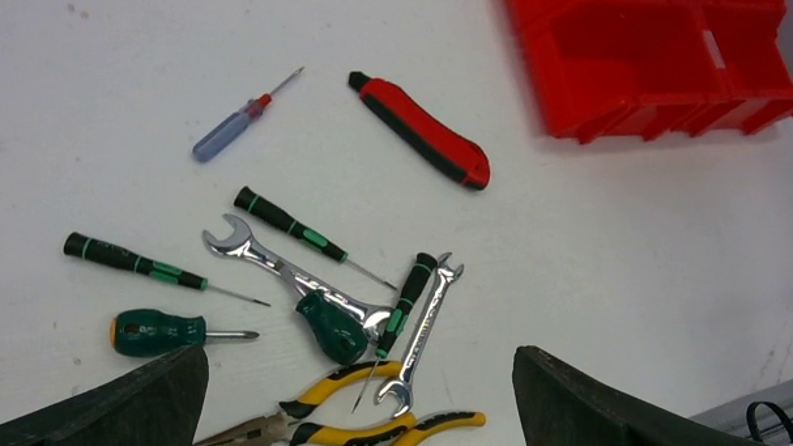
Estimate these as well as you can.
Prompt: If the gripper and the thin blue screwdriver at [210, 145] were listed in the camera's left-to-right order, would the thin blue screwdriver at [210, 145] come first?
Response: Yes.

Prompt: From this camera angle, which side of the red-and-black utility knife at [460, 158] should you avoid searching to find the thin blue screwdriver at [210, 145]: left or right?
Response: Right.

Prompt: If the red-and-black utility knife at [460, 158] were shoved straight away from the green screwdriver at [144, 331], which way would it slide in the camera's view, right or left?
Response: Right.

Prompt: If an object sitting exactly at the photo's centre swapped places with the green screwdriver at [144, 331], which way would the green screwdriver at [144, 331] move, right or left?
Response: Right.

